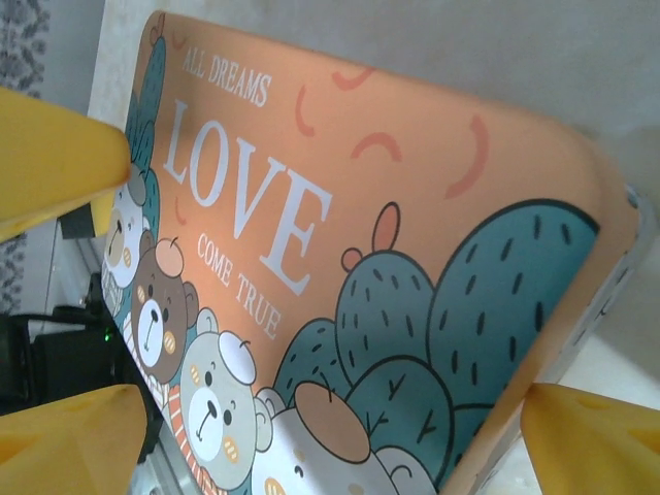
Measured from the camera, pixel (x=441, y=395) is 3 in away.
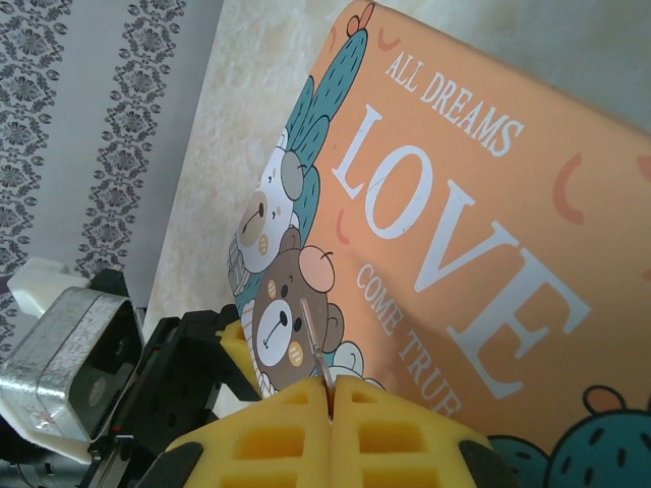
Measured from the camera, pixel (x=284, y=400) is 3 in away.
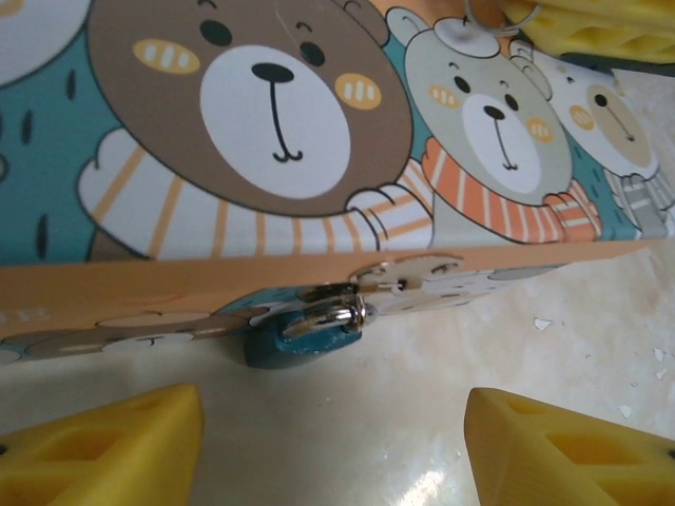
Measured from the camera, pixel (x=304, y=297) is 3 in away.
